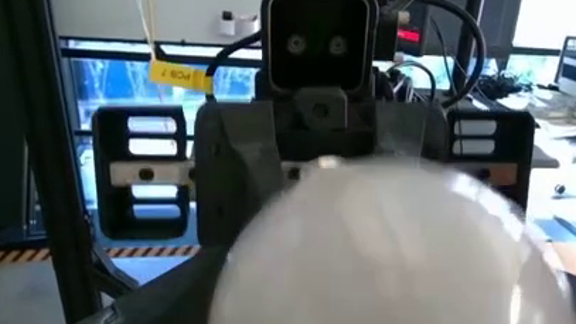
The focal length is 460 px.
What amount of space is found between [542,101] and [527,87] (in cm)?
24.9

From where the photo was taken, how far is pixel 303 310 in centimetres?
6.7

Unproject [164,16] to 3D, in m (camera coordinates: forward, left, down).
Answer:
(2.905, 0.751, -0.893)

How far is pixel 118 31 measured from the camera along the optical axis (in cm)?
296.7

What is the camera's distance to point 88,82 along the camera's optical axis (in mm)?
3136

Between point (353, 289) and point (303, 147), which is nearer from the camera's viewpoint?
point (353, 289)

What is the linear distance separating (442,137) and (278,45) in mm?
80

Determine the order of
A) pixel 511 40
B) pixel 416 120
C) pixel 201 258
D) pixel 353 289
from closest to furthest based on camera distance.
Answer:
pixel 353 289, pixel 201 258, pixel 416 120, pixel 511 40

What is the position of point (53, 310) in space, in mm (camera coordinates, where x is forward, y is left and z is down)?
(2037, 1034, 657)

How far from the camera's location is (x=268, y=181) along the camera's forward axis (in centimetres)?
14.3

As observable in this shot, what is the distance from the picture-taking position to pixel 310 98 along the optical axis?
7.46 inches

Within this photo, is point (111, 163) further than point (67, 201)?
No

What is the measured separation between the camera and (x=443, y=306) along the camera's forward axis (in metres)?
0.064

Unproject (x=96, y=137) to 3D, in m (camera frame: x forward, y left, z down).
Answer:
(0.182, 0.074, -0.009)

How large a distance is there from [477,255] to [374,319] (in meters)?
0.019

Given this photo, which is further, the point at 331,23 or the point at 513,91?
the point at 513,91

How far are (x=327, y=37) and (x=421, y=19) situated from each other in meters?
0.779

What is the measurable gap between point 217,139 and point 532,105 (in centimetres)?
242.9

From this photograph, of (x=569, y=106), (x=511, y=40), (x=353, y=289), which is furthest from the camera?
(x=511, y=40)

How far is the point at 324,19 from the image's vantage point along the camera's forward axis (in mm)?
195

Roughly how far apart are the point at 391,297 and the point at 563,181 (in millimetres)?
3819

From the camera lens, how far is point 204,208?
0.169 m

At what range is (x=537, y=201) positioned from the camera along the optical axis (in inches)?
124.64
